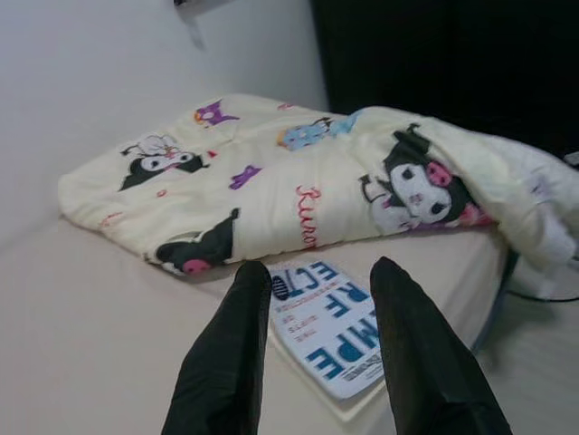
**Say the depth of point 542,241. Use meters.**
0.509 m

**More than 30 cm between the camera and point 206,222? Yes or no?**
yes

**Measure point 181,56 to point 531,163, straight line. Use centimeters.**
88.5 cm

